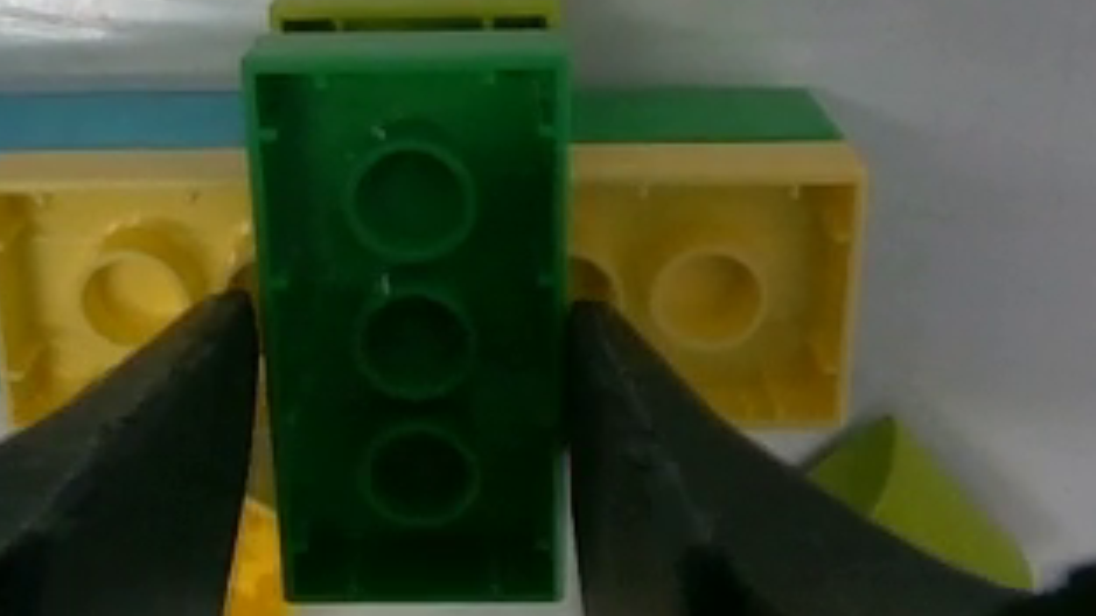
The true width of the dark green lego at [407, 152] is 0.031 m.
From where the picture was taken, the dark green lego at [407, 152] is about 0.138 m away.
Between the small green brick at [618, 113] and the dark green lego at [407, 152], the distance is 0.040 m.
